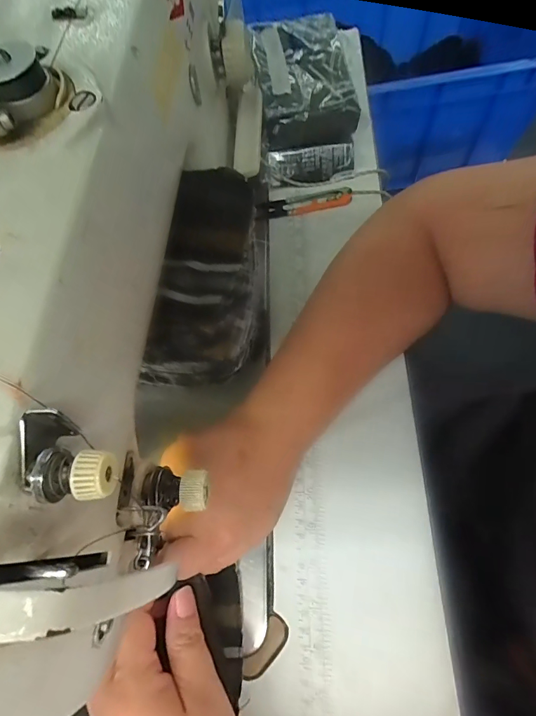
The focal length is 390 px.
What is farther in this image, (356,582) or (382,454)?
(382,454)

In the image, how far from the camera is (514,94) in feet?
1.894

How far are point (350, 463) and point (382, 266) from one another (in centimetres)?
15.3

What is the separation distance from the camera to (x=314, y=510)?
299mm

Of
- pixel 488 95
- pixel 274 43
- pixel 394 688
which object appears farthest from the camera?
pixel 488 95

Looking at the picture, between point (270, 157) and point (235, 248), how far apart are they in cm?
18.5

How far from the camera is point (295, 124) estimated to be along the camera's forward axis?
14.32 inches

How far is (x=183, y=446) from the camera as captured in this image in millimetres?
256

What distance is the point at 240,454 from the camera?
26.0 cm

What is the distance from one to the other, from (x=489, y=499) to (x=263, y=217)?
0.381 meters

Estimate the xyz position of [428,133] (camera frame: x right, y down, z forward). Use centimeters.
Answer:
(26.1, -36.2, 63.3)

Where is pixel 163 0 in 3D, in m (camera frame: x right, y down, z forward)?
(-0.061, -0.208, 0.228)

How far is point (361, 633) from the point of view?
0.267 m

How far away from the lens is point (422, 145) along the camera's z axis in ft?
2.163

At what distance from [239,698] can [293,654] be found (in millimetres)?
44

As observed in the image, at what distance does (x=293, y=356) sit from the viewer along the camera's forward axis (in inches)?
11.40

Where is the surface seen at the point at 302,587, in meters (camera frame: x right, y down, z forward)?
(0.025, 0.166, 0.283)

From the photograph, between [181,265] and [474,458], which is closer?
[181,265]

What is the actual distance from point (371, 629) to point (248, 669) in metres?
0.088

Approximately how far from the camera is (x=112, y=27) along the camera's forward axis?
0.191m

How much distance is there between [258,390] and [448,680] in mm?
224

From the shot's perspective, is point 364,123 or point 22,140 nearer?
point 22,140

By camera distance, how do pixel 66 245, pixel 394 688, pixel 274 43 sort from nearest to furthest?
pixel 66 245
pixel 394 688
pixel 274 43
